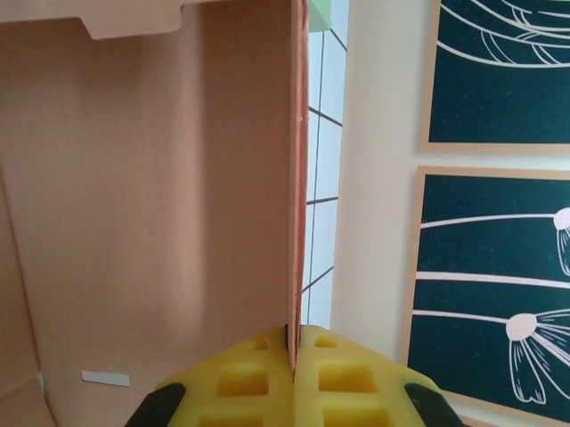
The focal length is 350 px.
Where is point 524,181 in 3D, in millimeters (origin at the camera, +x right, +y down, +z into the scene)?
(301, -45, 439)

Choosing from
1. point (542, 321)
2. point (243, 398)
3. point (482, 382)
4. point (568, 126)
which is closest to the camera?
point (243, 398)

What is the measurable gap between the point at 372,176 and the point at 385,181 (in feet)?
0.064

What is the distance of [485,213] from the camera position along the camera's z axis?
1.507ft

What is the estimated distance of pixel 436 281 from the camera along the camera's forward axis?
0.491m

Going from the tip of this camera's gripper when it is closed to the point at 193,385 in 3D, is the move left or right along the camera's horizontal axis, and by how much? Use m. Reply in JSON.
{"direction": "left", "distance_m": 0.018}

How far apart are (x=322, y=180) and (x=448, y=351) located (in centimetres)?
30.8

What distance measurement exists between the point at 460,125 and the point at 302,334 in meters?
0.466

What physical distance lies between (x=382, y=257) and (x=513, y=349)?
20.5 centimetres

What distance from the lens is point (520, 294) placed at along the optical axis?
1.484 ft

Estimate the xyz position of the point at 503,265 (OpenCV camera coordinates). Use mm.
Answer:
(287, 63, 457)

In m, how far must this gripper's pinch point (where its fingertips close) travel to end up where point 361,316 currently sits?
0.474

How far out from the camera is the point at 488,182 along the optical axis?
0.455 metres

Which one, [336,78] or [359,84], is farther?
[359,84]

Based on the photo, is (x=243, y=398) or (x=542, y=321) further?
(x=542, y=321)

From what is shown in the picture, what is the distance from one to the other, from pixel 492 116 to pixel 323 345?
18.69 inches

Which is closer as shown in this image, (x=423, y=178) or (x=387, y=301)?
(x=423, y=178)

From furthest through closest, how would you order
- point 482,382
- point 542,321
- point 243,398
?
point 482,382, point 542,321, point 243,398

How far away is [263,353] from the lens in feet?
0.243

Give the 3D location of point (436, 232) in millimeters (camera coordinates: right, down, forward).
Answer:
(210, 21, 485)

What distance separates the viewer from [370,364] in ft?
0.227

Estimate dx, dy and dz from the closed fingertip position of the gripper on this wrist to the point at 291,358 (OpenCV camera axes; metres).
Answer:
(-0.001, -0.006, -0.023)

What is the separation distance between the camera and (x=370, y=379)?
6.7cm

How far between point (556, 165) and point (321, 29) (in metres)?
0.346

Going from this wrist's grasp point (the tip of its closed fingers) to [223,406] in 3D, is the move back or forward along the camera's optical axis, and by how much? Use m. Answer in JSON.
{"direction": "back", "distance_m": 0.036}

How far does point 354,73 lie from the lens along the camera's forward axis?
49.3 cm

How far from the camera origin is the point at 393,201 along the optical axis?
1.651ft
